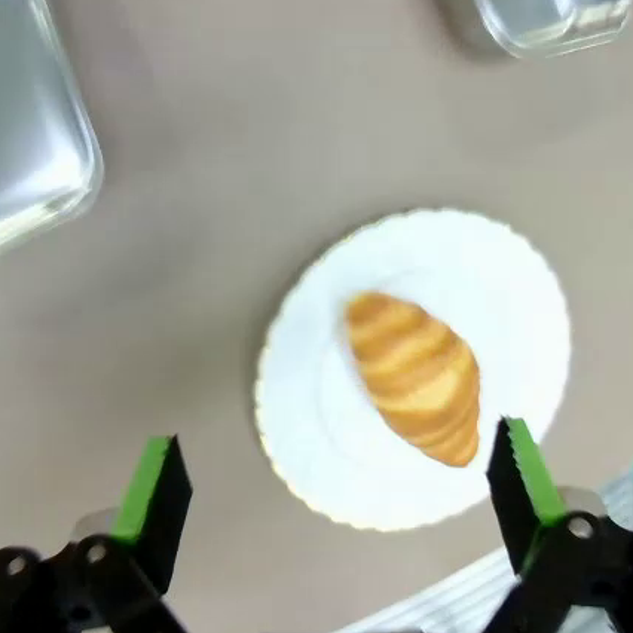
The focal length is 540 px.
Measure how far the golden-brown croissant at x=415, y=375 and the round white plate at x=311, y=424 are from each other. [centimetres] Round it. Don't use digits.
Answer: Seven centimetres.
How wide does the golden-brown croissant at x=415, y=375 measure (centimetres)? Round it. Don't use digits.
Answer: Seven centimetres.
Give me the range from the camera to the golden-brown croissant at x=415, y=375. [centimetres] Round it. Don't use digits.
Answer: Thirty centimetres.
